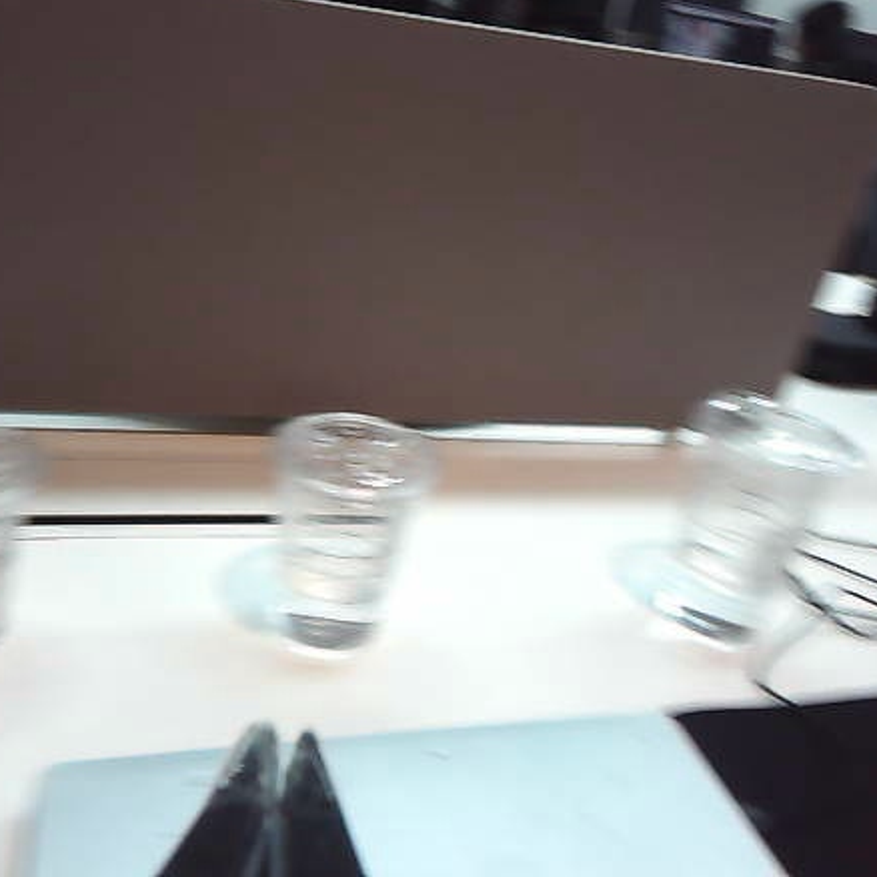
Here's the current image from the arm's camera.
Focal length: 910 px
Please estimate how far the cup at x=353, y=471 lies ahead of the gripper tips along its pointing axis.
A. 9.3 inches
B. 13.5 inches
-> B
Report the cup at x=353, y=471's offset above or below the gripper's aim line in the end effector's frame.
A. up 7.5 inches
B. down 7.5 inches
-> B
